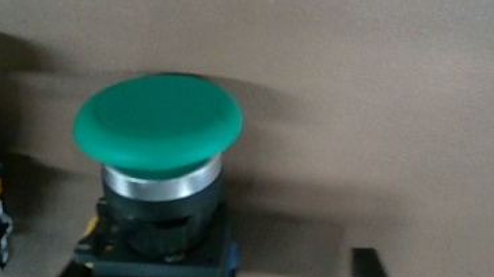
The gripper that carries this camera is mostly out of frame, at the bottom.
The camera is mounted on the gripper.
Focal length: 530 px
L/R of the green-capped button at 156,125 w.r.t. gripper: left
